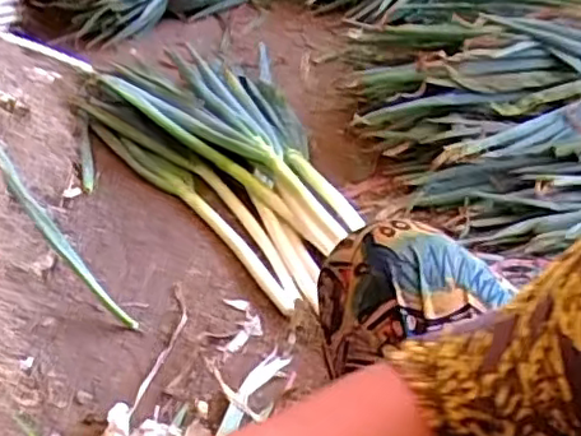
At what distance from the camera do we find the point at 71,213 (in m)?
1.322

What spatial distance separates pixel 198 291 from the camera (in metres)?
1.158

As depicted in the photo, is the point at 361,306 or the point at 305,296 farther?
the point at 305,296

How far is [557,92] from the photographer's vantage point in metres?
1.351

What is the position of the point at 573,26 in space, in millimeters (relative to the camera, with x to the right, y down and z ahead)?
(538, -364, 1400)

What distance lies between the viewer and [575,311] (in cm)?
30.3

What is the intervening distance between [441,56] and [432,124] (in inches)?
4.79

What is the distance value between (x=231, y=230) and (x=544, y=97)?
0.620m

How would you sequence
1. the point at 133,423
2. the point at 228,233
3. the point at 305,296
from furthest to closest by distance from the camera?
the point at 228,233, the point at 305,296, the point at 133,423

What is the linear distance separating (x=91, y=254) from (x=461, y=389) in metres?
0.961

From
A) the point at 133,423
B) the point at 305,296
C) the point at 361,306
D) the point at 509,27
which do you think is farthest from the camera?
the point at 509,27

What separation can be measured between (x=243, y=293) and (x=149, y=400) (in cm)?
23.0

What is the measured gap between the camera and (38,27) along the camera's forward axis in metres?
1.936

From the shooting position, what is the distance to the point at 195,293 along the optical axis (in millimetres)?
1155

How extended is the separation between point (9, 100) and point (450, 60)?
2.488 feet

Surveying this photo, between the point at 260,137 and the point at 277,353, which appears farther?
the point at 260,137

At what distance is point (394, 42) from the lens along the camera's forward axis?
4.717 ft

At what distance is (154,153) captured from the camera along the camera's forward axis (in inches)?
56.19

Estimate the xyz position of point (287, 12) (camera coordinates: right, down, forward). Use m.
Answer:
(-0.009, -0.556, 1.982)

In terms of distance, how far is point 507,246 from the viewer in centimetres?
119.4

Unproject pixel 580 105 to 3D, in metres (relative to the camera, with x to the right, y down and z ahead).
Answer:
(0.517, -0.201, 1.316)

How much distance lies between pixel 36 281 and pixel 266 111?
1.956ft

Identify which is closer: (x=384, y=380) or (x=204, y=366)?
(x=384, y=380)
